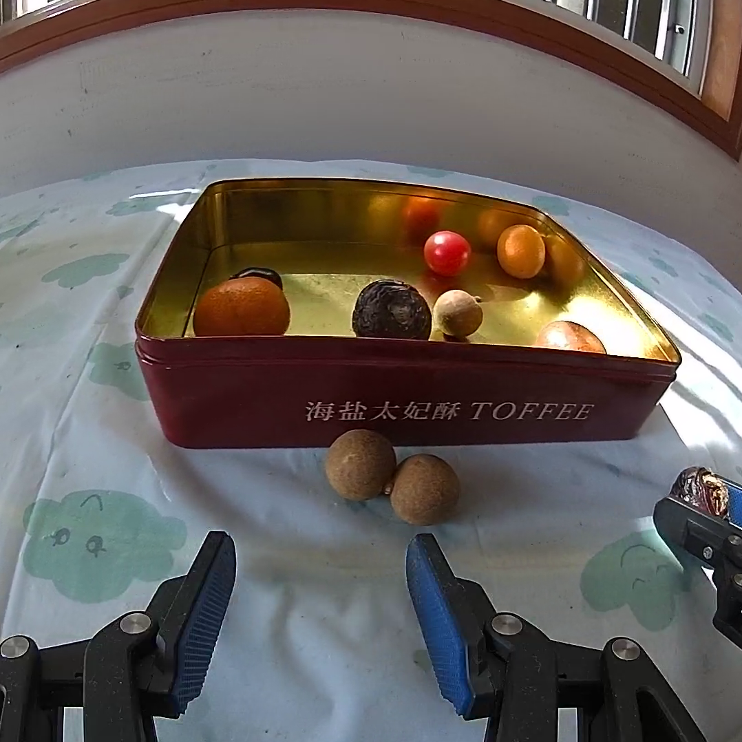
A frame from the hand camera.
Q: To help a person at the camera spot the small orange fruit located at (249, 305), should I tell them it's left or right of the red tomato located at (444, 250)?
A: left
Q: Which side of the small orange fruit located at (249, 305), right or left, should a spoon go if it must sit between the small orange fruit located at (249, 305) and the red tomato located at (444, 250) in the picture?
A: right
